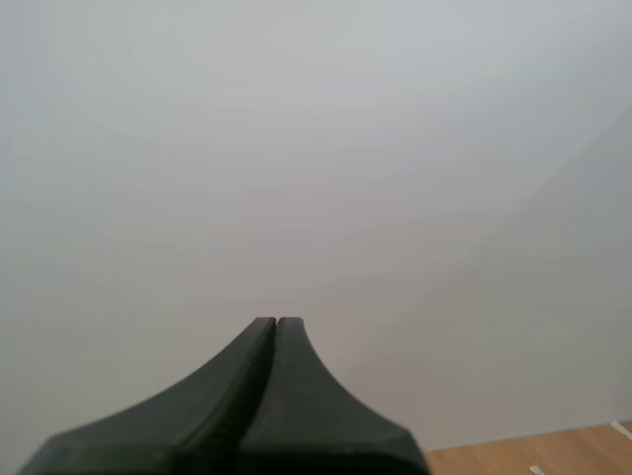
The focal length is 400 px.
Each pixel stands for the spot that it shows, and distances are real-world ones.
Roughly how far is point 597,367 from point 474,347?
19.6 centimetres

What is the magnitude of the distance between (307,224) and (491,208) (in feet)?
0.807

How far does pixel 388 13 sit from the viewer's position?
46.7cm

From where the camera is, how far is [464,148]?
0.508 m

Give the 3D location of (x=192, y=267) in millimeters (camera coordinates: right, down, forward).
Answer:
(-157, 38, 506)

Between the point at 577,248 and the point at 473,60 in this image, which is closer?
the point at 473,60

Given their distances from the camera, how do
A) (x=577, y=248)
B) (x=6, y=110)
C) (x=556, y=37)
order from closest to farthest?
(x=6, y=110)
(x=556, y=37)
(x=577, y=248)

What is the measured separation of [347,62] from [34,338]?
525mm

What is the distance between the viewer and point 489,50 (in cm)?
48.8

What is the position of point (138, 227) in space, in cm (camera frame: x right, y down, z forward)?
(-21.9, -1.2, 49.1)

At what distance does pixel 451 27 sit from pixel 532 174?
218 mm

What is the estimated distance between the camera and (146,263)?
500mm

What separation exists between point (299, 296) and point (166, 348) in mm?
188

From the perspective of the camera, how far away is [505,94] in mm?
500

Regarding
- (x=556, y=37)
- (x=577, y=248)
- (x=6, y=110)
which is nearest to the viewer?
(x=6, y=110)

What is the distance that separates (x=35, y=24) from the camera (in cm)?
43.2

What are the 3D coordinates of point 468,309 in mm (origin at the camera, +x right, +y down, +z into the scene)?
(211, 99, 543)

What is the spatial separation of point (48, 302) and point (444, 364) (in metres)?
0.529

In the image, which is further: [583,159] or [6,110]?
[583,159]

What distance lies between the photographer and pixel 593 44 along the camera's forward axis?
500 mm

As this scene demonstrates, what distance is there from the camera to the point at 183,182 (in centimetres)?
48.6

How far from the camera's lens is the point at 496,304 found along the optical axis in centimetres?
54.5

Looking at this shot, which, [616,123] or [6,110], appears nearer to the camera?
[6,110]
